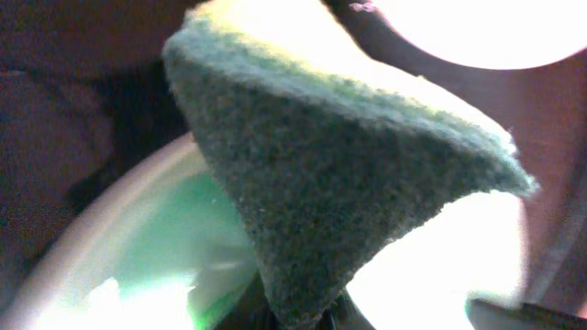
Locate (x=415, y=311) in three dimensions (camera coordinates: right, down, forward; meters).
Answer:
(0.063, 0.076, 0.155)

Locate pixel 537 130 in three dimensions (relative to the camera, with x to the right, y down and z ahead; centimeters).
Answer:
(12.7, -1.9, 15.5)

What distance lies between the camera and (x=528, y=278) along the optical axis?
0.593 ft

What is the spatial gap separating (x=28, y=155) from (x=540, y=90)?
8.20 inches

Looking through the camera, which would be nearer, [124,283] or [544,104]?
[124,283]

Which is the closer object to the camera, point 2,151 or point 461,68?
point 2,151

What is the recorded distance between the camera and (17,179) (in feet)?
0.243

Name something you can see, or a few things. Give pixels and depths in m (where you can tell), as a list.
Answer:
- green scouring sponge [339, 166]
- smeared plate [138, 247]: 0.106 m

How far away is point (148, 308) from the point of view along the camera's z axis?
11.0 centimetres

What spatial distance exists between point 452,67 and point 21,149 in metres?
0.147

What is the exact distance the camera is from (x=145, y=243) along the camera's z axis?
0.349 ft

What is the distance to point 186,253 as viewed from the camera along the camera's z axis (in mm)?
112

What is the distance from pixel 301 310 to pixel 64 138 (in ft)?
0.243

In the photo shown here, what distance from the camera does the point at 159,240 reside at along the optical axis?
10.7cm

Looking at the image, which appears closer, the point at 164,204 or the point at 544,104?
the point at 164,204

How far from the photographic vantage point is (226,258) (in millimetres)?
114

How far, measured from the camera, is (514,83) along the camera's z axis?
14.0 cm

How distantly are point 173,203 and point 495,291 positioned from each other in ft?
0.529
